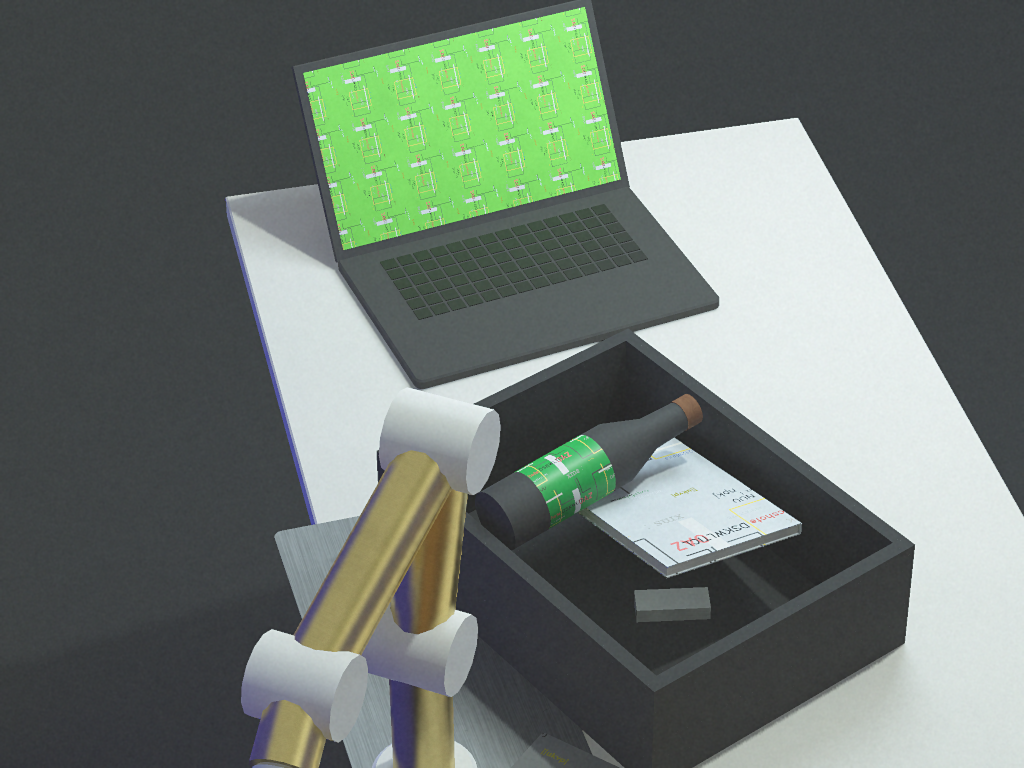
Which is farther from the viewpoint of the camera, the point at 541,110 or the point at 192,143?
the point at 192,143

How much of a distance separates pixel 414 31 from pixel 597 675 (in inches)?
105.79

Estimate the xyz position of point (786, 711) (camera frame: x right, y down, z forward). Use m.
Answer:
(0.243, 0.290, 2.578)

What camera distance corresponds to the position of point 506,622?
8.536ft

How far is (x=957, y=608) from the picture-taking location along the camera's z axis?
8.805ft

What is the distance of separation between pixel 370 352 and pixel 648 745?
0.671m

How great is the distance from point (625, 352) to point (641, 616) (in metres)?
0.287

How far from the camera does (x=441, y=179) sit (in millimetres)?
3127

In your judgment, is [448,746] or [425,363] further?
[425,363]

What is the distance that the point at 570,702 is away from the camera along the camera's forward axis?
8.405 feet

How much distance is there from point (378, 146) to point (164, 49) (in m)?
1.975

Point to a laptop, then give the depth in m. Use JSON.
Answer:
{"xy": [488, 195], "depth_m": 3.147}

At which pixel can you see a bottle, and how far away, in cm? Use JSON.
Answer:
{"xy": [579, 473], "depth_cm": 261.9}

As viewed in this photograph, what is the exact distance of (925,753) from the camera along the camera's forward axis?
253.9cm

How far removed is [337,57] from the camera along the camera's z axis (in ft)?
10.094

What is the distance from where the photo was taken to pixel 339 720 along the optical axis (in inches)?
87.77

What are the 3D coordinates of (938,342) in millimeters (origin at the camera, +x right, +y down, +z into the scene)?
(636, -62, 4335)

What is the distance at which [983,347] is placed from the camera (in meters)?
4.325

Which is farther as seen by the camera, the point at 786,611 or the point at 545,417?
the point at 545,417
